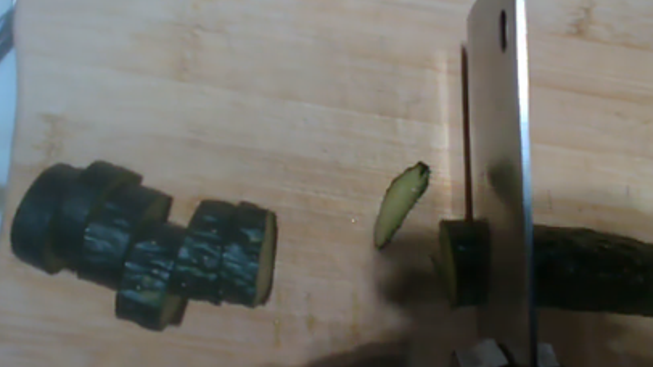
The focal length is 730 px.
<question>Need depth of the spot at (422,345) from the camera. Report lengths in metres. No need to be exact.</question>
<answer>0.27 m</answer>
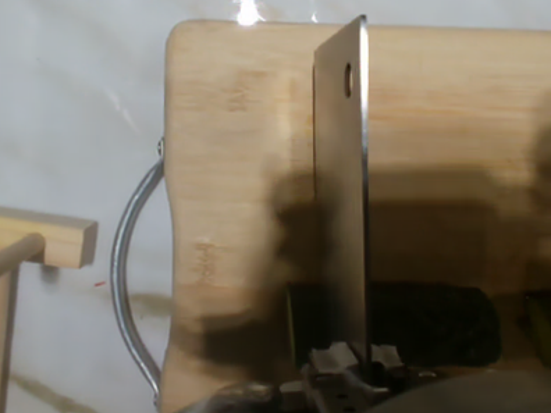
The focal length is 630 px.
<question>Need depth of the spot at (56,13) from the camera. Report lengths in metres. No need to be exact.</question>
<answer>0.29 m</answer>
